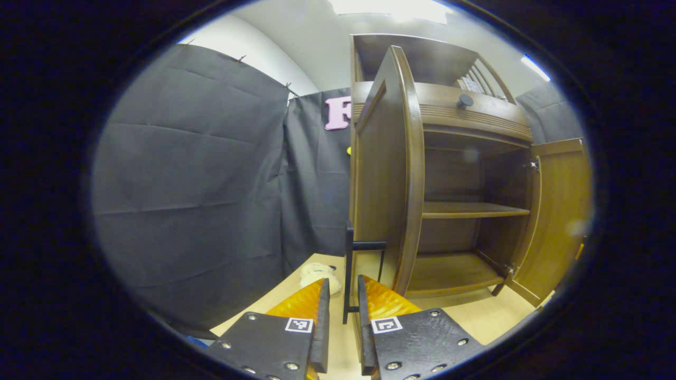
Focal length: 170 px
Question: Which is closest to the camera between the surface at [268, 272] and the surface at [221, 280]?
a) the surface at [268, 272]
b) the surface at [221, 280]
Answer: b)

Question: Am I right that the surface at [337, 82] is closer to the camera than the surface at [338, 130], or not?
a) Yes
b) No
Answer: b)

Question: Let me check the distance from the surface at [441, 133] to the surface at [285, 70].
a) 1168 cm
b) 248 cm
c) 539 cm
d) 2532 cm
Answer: b)

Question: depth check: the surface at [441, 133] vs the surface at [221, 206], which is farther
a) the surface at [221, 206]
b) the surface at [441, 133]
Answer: a)

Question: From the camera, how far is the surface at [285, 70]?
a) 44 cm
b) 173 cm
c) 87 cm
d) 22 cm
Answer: b)

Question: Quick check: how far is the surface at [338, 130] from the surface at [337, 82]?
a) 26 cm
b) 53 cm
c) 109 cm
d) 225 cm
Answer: d)

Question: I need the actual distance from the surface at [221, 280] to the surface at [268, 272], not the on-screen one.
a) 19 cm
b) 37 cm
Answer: b)

